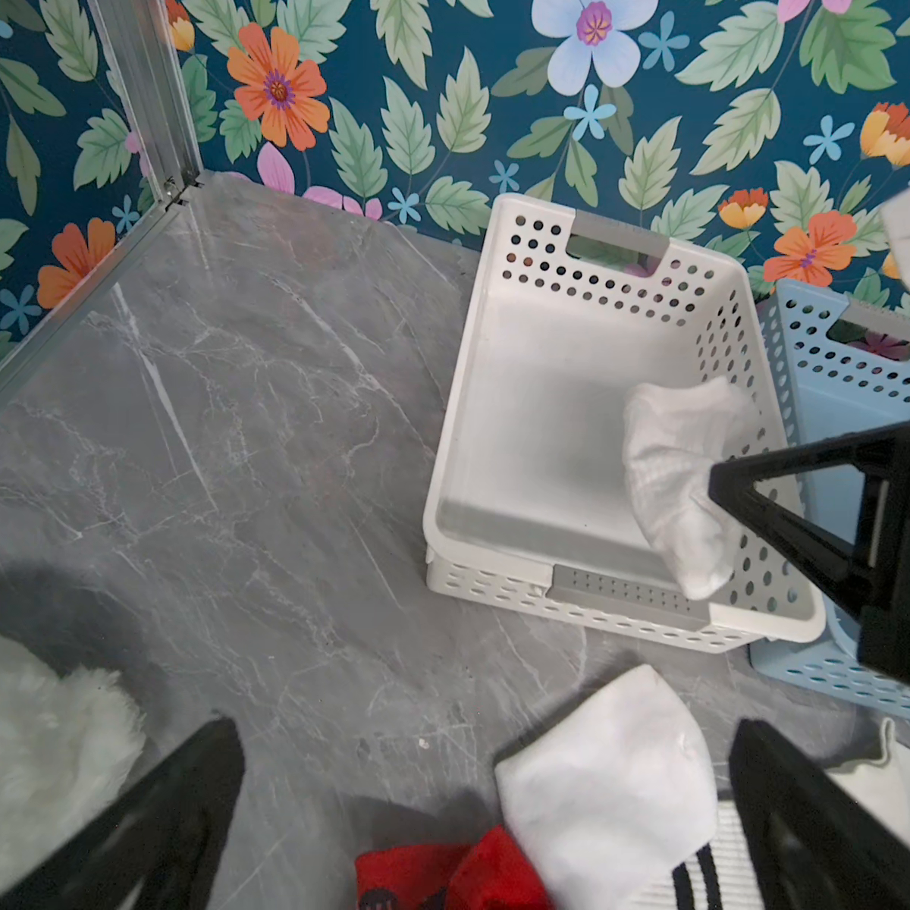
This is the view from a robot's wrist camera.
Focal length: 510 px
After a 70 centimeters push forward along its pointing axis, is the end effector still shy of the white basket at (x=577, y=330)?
Nope.
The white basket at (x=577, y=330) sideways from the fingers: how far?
Right 7.3 centimeters.
